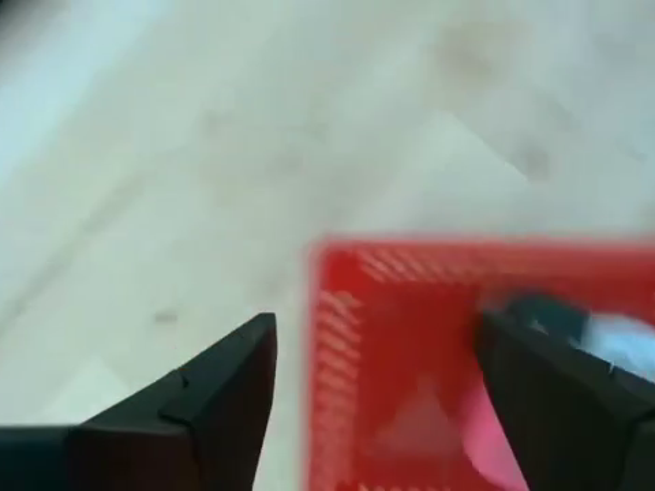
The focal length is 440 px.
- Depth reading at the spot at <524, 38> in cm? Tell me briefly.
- 20.2 centimetres or so.
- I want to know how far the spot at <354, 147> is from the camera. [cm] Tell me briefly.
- Roughly 20.6 centimetres from the viewpoint.
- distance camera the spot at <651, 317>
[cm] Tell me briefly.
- 18.3 centimetres from the camera.
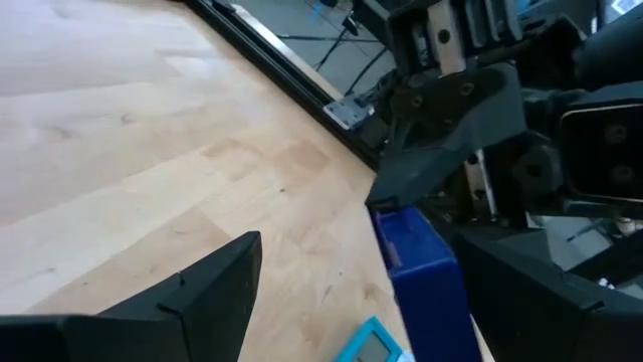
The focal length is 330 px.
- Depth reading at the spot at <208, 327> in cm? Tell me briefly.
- 7.0 centimetres or so.
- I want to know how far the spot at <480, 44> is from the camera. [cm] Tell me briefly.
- Roughly 15.0 centimetres from the viewpoint.
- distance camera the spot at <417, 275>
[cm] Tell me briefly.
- 7.5 centimetres from the camera.
